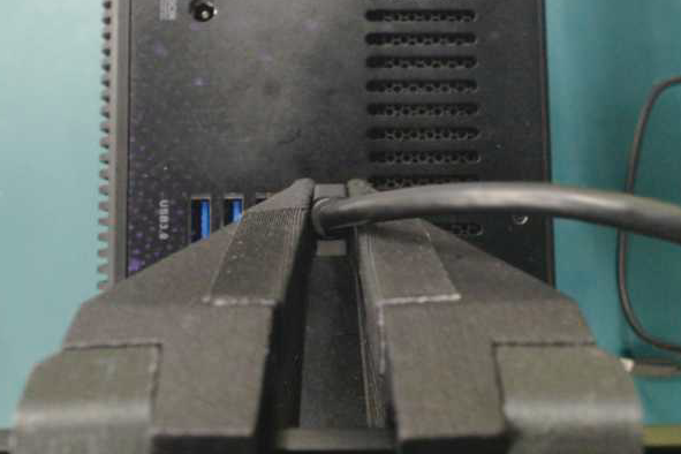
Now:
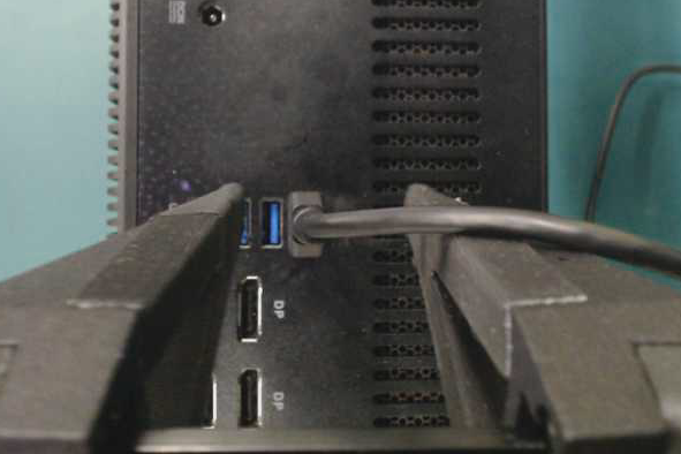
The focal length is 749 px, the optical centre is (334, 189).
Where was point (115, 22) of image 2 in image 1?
[107, 20]
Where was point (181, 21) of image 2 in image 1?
[172, 17]
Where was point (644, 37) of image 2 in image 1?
[663, 47]
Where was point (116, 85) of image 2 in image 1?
[108, 83]
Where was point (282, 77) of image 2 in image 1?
[275, 72]
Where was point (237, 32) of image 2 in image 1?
[229, 28]
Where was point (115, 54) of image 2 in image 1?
[107, 52]
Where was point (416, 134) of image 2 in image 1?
[413, 127]
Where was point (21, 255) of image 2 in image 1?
[34, 275]
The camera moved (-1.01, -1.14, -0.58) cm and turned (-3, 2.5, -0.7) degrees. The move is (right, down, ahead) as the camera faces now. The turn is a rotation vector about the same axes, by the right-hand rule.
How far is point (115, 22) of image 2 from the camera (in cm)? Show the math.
Same point in image 1: (107, 20)
Lens distortion: small
Without the rotation = (107, 20) rotated by (3, -2.5, 0.7) degrees = (70, -28)
Disparity in y = -28 − 22 = -50 px
Pixels from centre = -28 − 189 = -217 px
Depth = (focal length × move down − pixels from centre × move ahead) / disparity = (749 × (-1.14) − (-217) × (-0.58)) / (-50) = (-853.86 − 125.86) / (-50) = -979.72 / (-50) = 19.6 cm
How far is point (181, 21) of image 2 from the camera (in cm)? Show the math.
Same point in image 1: (172, 17)
Lens distortion: small
Without the rotation = (172, 17) rotated by (3, -2.5, 0.7) degrees = (137, -29)
Disparity in y = -29 − 21 = -50 px
Pixels from centre = -29 − 189 = -218 px
Depth = (focal length × move down − pixels from centre × move ahead) / disparity = (749 × (-1.14) − (-218) × (-0.58)) / (-50) = (-853.86 − 126.44) / (-50) = -980.3 / (-50) = 19.6 cm
